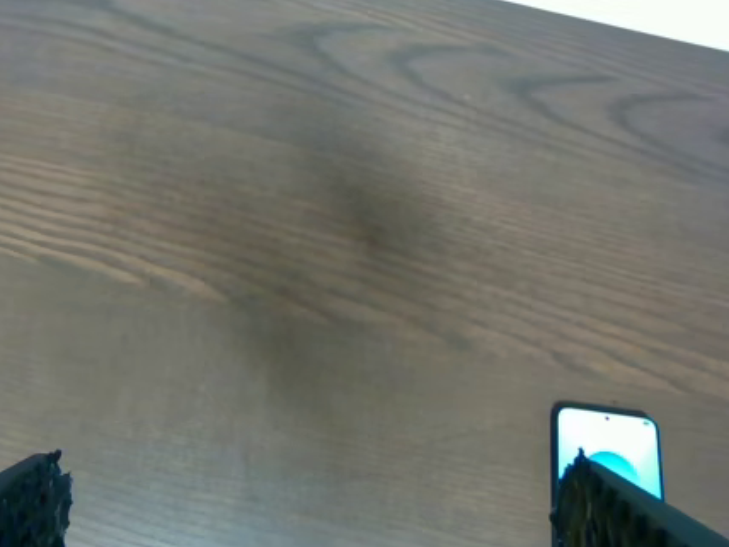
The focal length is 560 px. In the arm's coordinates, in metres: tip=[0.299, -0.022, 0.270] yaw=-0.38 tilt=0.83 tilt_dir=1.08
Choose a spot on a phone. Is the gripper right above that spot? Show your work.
Phone: pixel (614, 435)
Where the gripper would land: (263, 500)
Offset right in the image ≈ 0.241 m
Offset up in the image ≈ 0.043 m
Image right, in the arm's axes = (cos(yaw), sin(yaw)) = (cos(-0.38), sin(-0.38)) = (0.929, -0.371)
Image up, in the arm's axes = (-sin(yaw), cos(yaw)) = (0.371, 0.929)
Move = offset right × image right + offset up × image up = 0.241 × (0.929, -0.371) + 0.043 × (0.371, 0.929) = (0.240, -0.049) m
Goal = tip + move = (0.299, -0.022) + (0.240, -0.049) = (0.539, -0.071) m
Length of the move = √(0.240² + (-0.049)²) = 0.245 m
Lined up (within 0.02 m)? 0.245 ≥ 0.02, so no
